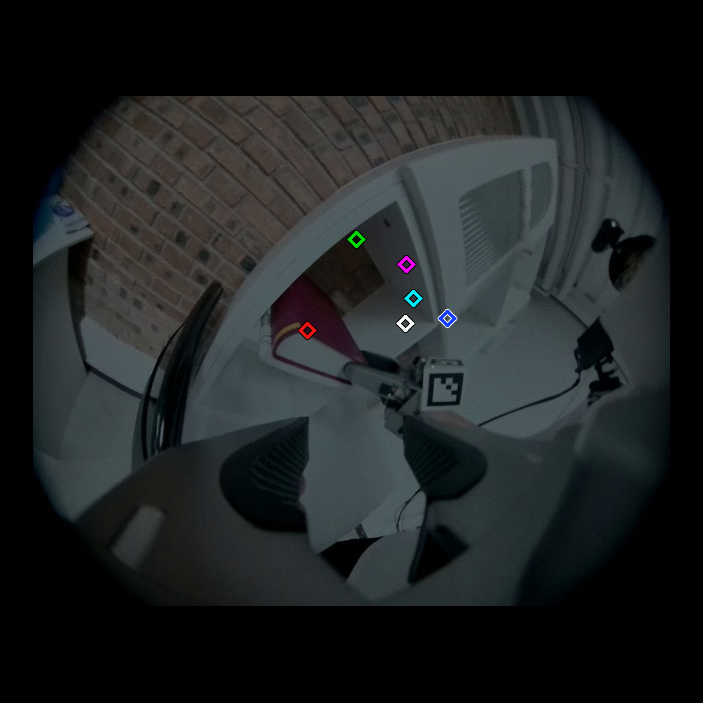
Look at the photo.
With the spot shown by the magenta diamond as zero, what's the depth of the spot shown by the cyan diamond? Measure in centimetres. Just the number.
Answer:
9.4
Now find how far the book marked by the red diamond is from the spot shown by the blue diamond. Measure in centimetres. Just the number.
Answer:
27.5
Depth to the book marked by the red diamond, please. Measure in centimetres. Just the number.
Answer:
17.2
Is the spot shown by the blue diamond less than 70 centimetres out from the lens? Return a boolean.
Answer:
True
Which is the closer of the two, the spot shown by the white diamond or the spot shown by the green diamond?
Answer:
spot shown by the white diamond
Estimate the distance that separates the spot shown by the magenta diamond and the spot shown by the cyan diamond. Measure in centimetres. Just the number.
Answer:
10.8
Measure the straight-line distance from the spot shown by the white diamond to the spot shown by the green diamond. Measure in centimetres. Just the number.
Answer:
29.8
